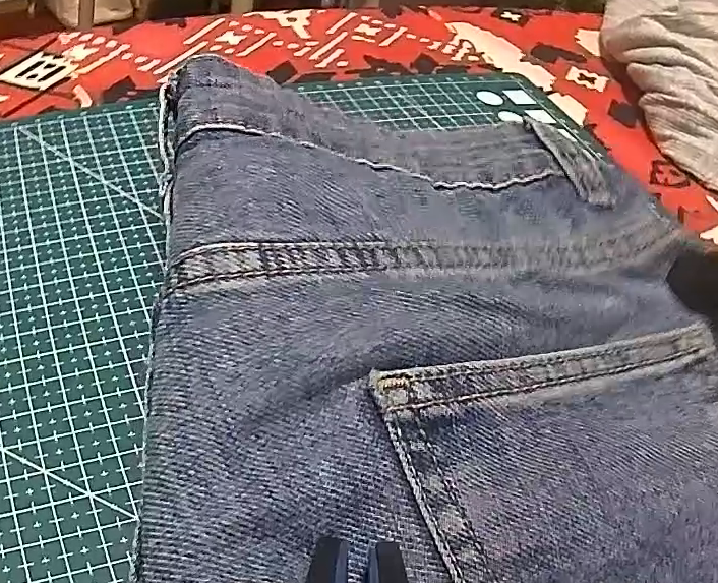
Which of these is closer to the viewer: the spot at pixel x=10, y=122 or the spot at pixel x=346, y=90?
spot at pixel x=10, y=122
What distance separates the spot at pixel x=489, y=137 from the camera, in meters? Just the number.
0.288
Check whether the spot at pixel x=93, y=183 lies at a greater depth than the spot at pixel x=326, y=178.
yep
What distance is the spot at pixel x=7, y=334 from the camera at, in meters? Just the number.
0.209
What's the straight distance from the spot at pixel x=7, y=334 over to the spot at pixel x=326, y=178, in meters? Just the number.
0.106
Where along the depth axis is the spot at pixel x=242, y=135, counting from the camera, in meters? Just the number.
0.222
